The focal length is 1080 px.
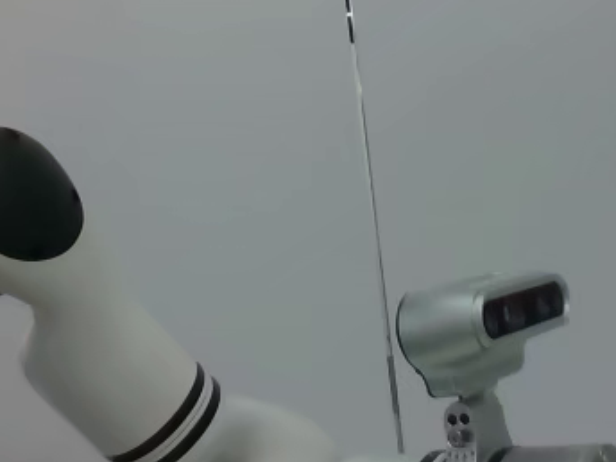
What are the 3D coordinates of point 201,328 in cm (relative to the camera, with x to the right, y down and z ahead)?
(-8.3, 7.6, 86.4)

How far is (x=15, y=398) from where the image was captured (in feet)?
2.768

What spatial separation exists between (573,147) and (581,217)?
0.059m

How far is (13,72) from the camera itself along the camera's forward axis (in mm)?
864

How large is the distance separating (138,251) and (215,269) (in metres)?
0.061

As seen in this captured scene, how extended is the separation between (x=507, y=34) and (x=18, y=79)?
0.396 m

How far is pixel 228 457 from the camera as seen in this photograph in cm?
55.3

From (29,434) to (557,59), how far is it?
0.512 metres

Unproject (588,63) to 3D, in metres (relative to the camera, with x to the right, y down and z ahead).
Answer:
(0.236, -0.141, 0.895)

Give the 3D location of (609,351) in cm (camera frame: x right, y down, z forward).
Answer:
(24.8, 9.9, 88.6)

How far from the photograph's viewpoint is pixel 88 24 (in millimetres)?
870

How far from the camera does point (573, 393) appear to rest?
2.897ft

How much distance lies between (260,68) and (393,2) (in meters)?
0.124

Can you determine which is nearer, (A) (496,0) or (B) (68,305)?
(B) (68,305)

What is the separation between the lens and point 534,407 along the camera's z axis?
880 millimetres

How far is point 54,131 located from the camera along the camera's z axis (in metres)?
0.865

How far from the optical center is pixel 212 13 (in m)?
0.877

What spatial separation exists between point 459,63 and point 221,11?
0.656 ft

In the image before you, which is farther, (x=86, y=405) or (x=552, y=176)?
(x=552, y=176)

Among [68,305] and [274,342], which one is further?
[274,342]

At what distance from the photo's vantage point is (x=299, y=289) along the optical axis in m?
0.871
